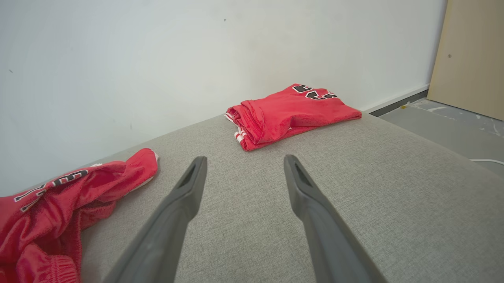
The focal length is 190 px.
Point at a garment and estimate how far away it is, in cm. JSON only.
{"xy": [301, 108], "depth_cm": 31.6}
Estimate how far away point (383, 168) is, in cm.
22.5
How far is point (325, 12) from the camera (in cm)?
61.6
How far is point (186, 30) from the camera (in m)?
0.533
